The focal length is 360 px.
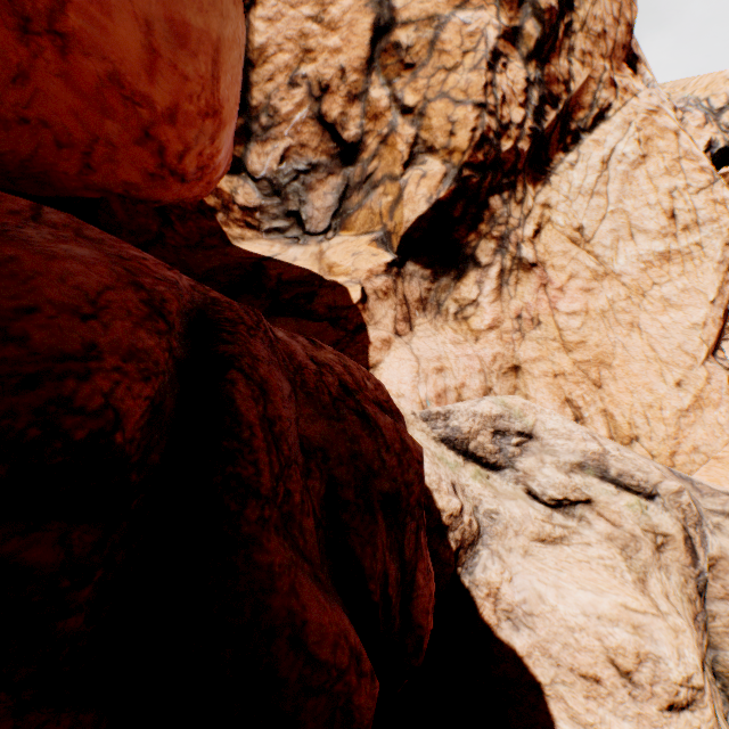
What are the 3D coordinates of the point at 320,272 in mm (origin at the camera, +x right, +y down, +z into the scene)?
(-1468, -3070, 12203)

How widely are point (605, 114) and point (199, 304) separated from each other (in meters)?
20.1

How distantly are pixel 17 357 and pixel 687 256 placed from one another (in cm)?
2097

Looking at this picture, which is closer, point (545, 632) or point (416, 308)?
point (545, 632)

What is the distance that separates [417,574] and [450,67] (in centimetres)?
1586

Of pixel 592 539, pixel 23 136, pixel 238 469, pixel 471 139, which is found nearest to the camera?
pixel 238 469

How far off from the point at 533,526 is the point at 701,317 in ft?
42.7

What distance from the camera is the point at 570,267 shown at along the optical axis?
14.3 metres

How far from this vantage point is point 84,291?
7.06ft

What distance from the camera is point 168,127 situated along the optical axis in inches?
200

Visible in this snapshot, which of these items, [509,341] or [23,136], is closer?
[23,136]

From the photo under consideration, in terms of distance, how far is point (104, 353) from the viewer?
1940mm

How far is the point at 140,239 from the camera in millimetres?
9922

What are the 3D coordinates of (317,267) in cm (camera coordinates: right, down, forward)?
(-164, -338, 1266)

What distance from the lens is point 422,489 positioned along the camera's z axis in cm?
391

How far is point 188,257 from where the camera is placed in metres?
11.0

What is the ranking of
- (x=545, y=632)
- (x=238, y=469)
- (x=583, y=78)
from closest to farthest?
1. (x=238, y=469)
2. (x=545, y=632)
3. (x=583, y=78)

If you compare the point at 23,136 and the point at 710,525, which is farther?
the point at 710,525

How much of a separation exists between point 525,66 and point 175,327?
56.9ft

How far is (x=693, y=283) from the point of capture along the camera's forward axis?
1499 centimetres

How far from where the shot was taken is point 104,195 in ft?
19.0

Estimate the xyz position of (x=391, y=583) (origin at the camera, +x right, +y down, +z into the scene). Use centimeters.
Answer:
(24, 194, 322)

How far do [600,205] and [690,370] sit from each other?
747 centimetres
